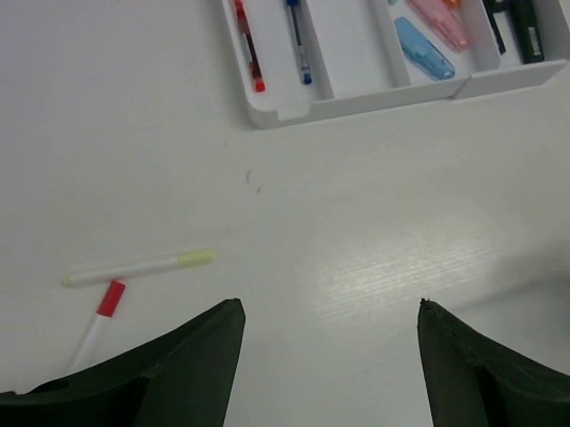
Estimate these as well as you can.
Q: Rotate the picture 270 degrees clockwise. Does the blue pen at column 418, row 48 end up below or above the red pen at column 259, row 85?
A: above
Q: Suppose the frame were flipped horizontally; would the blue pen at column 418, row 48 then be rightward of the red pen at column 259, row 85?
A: no
